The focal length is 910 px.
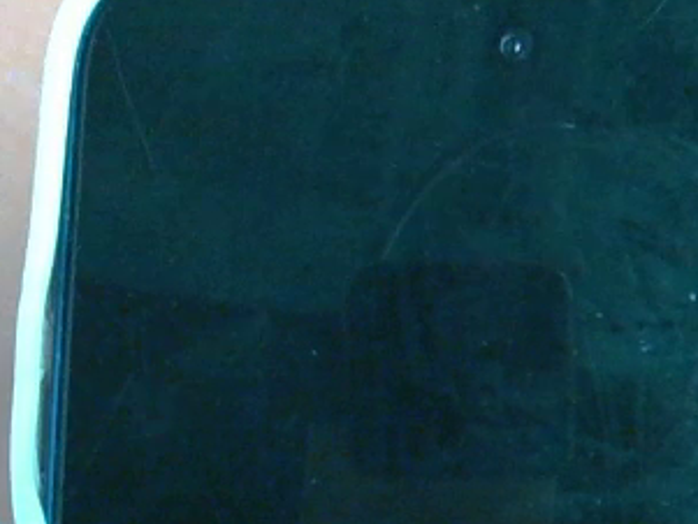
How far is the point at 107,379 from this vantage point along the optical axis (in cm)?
8.4

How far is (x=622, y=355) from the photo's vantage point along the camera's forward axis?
0.081 m

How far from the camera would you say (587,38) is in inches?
3.36

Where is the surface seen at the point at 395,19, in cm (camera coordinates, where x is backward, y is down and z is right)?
(-8.7, -2.2, 0.4)

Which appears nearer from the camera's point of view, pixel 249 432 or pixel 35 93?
pixel 249 432

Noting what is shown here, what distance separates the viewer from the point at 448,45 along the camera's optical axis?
0.086 metres

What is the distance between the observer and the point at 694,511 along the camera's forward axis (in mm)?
79

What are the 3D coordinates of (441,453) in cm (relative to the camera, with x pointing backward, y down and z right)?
(-8.1, 1.7, 0.8)

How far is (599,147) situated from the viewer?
8.4 cm

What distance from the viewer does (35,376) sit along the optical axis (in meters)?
0.084

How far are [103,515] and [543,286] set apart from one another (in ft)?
0.150

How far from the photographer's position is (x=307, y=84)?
8.7cm

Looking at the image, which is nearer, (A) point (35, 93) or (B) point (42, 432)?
(B) point (42, 432)

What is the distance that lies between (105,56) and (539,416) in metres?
0.052

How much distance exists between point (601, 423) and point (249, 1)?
51mm

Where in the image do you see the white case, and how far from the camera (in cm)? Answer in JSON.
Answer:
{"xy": [35, 284], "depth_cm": 8.5}
